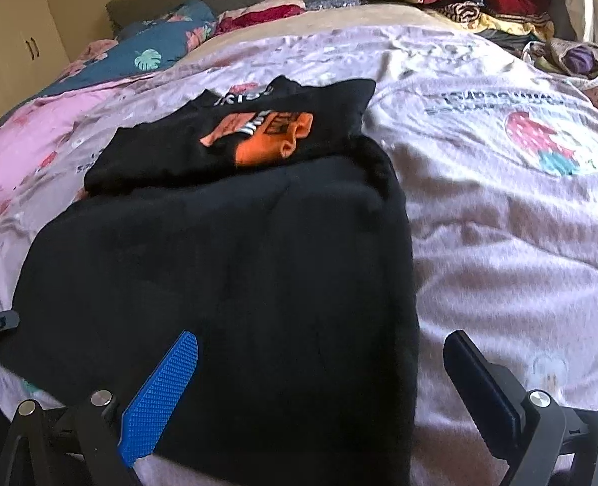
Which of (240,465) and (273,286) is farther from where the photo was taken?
(273,286)

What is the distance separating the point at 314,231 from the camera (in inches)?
7.66

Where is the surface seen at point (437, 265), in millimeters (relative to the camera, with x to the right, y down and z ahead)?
(81, 13, 167)

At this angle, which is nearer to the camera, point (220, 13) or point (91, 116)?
point (91, 116)

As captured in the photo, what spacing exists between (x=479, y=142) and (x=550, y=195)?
0.085 meters

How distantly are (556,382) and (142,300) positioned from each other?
265 millimetres

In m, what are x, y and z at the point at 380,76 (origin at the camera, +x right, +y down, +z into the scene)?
(0.117, -0.249, 0.401)

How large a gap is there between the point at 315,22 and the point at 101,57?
2.887 feet

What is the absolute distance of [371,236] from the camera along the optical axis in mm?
180

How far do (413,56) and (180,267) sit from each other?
1.788 ft

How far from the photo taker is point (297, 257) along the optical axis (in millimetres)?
186

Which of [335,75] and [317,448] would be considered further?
[335,75]

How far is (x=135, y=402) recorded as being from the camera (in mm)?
68

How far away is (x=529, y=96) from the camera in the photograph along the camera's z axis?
0.297 m

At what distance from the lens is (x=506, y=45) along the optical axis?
1.086 m

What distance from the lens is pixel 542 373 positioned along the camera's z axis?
110 millimetres

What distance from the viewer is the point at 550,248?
0.156 metres

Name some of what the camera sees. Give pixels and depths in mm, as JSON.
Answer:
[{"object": "bedspread", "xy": [550, 240], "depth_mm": 157}, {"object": "black shirt", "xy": [243, 299], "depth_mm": 177}]
